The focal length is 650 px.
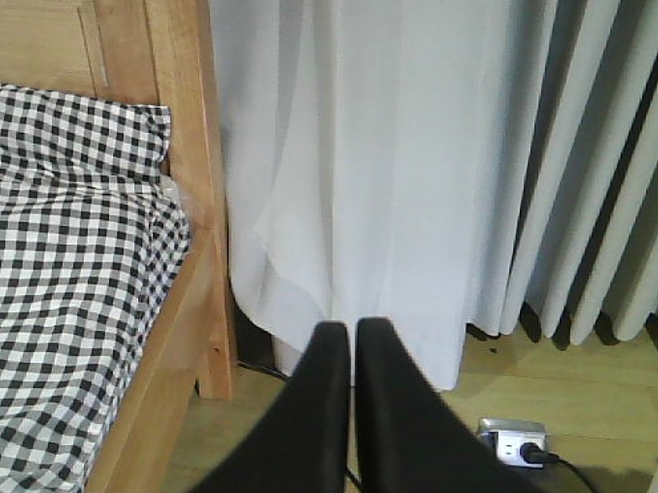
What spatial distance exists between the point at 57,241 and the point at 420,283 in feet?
1.901

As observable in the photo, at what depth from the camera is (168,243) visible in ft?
2.823

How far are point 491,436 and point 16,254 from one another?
2.755 ft

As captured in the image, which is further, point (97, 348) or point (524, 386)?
point (524, 386)

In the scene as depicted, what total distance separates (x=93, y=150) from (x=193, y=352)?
0.314 meters

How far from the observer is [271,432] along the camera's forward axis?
0.083 metres

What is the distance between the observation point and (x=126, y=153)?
2.887 feet

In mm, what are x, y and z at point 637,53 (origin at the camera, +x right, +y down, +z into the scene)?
(467, -292, 971)

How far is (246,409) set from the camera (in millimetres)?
1248

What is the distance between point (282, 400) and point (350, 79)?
2.755 feet

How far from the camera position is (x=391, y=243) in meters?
1.066

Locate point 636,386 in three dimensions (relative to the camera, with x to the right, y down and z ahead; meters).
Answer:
(0.607, 0.275, 1.314)

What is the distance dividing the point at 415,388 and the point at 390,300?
1031 millimetres

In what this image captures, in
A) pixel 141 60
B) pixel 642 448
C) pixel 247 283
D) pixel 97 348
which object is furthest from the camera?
pixel 642 448

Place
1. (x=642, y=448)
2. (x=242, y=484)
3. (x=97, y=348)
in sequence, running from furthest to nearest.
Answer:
(x=642, y=448) → (x=97, y=348) → (x=242, y=484)

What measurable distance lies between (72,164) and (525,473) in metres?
0.881

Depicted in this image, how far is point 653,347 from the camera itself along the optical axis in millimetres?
1394

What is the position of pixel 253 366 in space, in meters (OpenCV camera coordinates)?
(-0.147, 0.232, 1.310)

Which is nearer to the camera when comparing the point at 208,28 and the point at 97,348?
the point at 97,348

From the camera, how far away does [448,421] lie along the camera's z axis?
8.5cm

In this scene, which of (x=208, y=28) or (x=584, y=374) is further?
(x=584, y=374)

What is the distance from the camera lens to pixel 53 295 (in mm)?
703

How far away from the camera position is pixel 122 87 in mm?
886
